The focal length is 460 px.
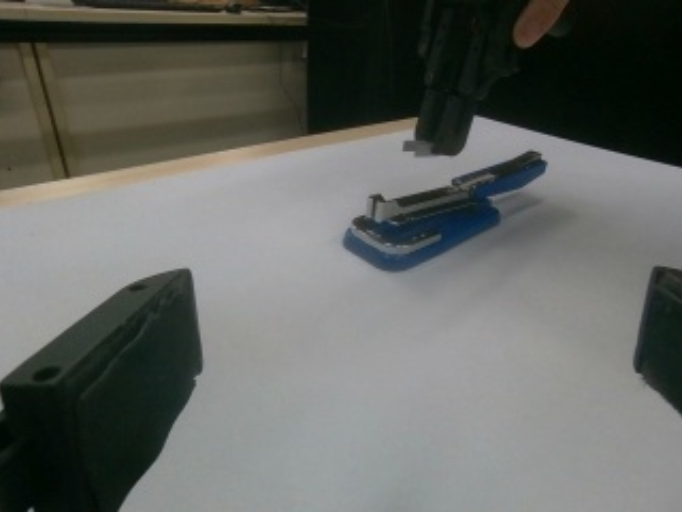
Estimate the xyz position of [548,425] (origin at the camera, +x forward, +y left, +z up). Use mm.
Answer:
(199, -92, -75)

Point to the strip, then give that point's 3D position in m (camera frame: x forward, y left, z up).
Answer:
[418,146], at (0.322, -0.055, 0.077)

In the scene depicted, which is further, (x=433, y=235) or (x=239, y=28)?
(x=239, y=28)

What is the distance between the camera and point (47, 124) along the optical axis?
1263mm

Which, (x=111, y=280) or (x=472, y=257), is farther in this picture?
(x=472, y=257)

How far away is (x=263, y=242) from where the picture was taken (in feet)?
1.079

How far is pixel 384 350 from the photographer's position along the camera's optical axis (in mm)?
237

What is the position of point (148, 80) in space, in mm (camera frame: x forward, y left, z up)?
(1362, 553, 506)

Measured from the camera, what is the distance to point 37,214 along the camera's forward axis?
1.141 feet

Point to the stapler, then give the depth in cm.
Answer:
[440, 210], 33.6 cm

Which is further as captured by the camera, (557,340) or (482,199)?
(482,199)

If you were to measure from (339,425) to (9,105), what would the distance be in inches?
54.01

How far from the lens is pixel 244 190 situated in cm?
40.5

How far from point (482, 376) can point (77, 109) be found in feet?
4.575

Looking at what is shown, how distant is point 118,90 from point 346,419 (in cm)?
139.7

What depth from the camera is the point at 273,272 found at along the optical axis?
29.7cm

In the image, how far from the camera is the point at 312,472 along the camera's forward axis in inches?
6.98

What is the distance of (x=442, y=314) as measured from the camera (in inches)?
10.47
